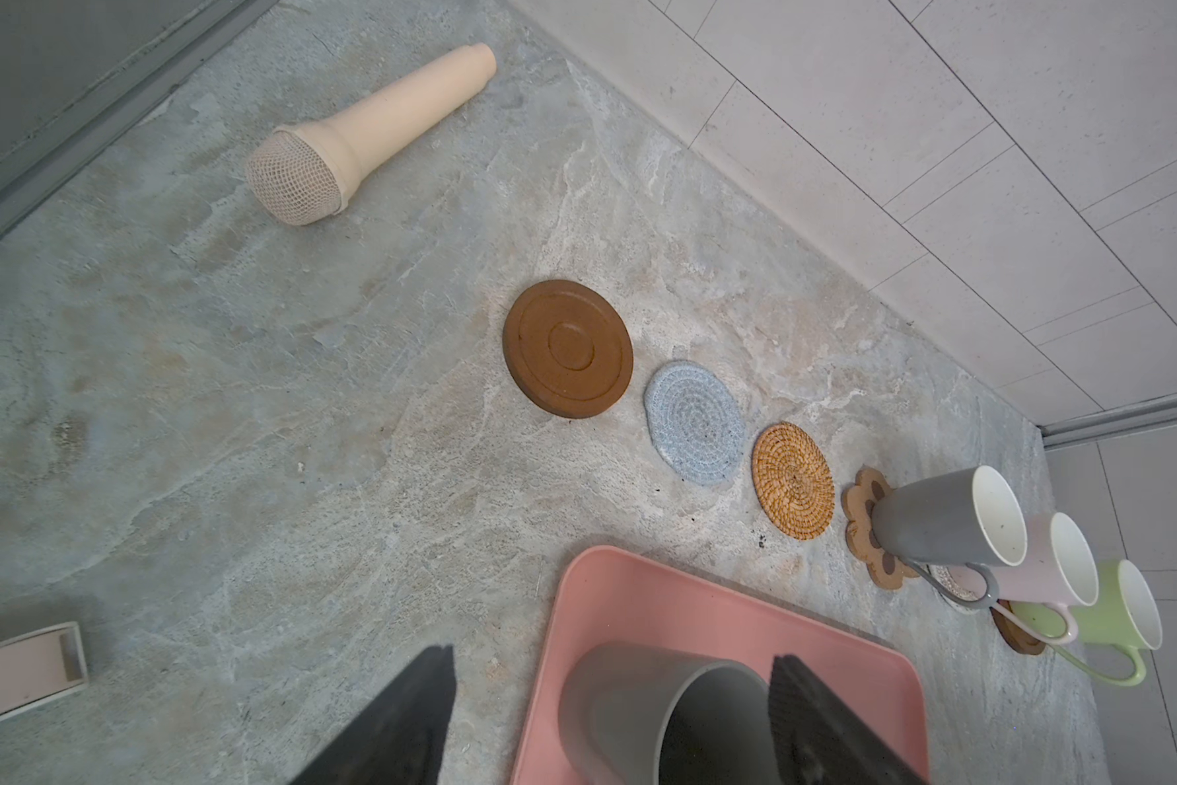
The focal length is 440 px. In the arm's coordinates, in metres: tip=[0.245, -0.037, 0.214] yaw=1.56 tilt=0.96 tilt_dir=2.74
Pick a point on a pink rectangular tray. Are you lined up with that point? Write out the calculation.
Pink rectangular tray: at (623, 598)
Spot straight below the gripper: (450, 625)
Gap right in the picture: about 0.114 m
Gap up in the picture: about 0.013 m
Picture right, in the arm's axes = (cos(yaw), sin(yaw)) = (cos(1.56), sin(1.56)) = (0.011, 1.000)
Picture up, in the arm's axes = (-sin(yaw), cos(yaw)) = (-1.000, 0.011)
Move = gap right * picture right + gap up * picture up = 0.114 * (0.011, 1.000) + 0.013 * (-1.000, 0.011) = (-0.012, 0.114) m
New position = tip + move = (0.245, -0.037) + (-0.012, 0.114) = (0.233, 0.077) m
Length of the move = sqrt((-0.012)^2 + 0.114^2) = 0.115 m
Lined up (within 0.02 m)? 0.115 >= 0.02, so no
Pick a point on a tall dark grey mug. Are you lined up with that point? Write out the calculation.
Tall dark grey mug: at (953, 519)
Spot straight below the gripper: (450, 625)
Gap right in the picture: about 0.401 m
Gap up in the picture: about 0.073 m
Picture right, in the arm's axes = (cos(yaw), sin(yaw)) = (cos(1.56), sin(1.56)) = (0.011, 1.000)
Picture up, in the arm's axes = (-sin(yaw), cos(yaw)) = (-1.000, 0.011)
Move = gap right * picture right + gap up * picture up = 0.401 * (0.011, 1.000) + 0.073 * (-1.000, 0.011) = (-0.069, 0.402) m
New position = tip + move = (0.245, -0.037) + (-0.069, 0.402) = (0.176, 0.365) m
Length of the move = sqrt((-0.069)^2 + 0.402^2) = 0.408 m
Lined up (within 0.02 m)? 0.408 >= 0.02, so no
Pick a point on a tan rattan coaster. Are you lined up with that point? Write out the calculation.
Tan rattan coaster: at (790, 466)
Spot straight below the gripper: (450, 625)
Gap right in the picture: about 0.301 m
Gap up in the picture: about 0.125 m
Picture right, in the arm's axes = (cos(yaw), sin(yaw)) = (cos(1.56), sin(1.56)) = (0.011, 1.000)
Picture up, in the arm's axes = (-sin(yaw), cos(yaw)) = (-1.000, 0.011)
Move = gap right * picture right + gap up * picture up = 0.301 * (0.011, 1.000) + 0.125 * (-1.000, 0.011) = (-0.122, 0.302) m
New position = tip + move = (0.245, -0.037) + (-0.122, 0.302) = (0.123, 0.265) m
Length of the move = sqrt((-0.122)^2 + 0.302^2) = 0.326 m
Lined up (within 0.02 m)? 0.326 >= 0.02, so no
